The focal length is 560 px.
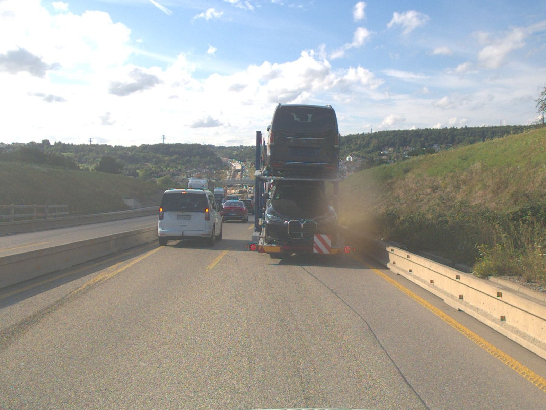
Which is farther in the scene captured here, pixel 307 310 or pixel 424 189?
pixel 424 189

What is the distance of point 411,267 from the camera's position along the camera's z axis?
11252 millimetres

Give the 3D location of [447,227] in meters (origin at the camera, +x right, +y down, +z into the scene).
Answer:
(5.04, 0.62, 16.00)

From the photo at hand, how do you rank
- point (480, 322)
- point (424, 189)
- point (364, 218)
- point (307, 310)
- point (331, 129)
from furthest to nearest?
point (424, 189) → point (364, 218) → point (331, 129) → point (307, 310) → point (480, 322)

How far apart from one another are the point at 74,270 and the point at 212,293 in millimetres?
4199

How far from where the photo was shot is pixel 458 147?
161 ft

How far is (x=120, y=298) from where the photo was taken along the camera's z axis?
28.3 ft

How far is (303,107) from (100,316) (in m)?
8.10

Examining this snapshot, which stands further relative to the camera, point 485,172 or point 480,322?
point 485,172

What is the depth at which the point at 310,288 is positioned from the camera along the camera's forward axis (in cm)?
984

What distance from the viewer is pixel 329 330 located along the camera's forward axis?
664cm

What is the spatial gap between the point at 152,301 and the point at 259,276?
3.25m

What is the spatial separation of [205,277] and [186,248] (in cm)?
657

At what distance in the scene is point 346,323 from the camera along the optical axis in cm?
698

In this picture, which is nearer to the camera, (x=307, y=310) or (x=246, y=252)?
(x=307, y=310)

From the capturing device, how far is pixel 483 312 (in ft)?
23.6

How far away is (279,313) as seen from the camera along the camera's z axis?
299 inches

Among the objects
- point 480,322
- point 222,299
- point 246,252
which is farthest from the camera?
point 246,252

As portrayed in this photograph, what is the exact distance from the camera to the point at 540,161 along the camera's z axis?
27.9m

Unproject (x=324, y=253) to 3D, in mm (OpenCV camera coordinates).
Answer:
(1216, 1075, 13164)

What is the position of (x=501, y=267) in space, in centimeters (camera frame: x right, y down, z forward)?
(472, 123, 1143)

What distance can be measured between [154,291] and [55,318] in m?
2.38

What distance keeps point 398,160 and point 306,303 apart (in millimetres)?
60846
